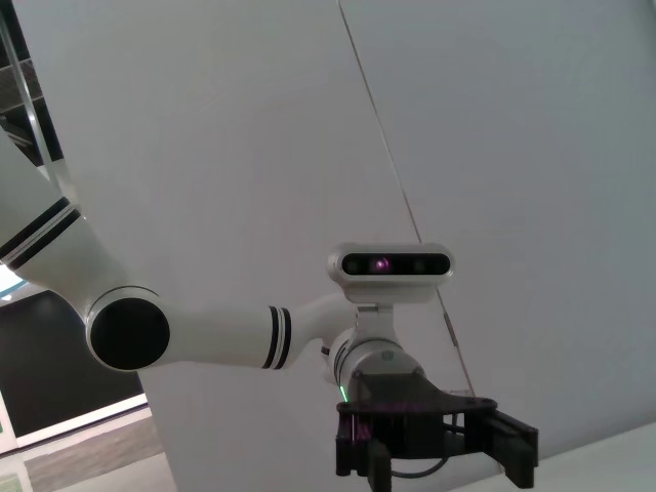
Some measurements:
lens-to-pixel [34, 92] distance: 169 in.
lens-to-pixel [573, 426] distance: 32 in.
lens-to-pixel [15, 392] distance: 188 in.
lens-to-pixel [255, 332] distance: 21 in.
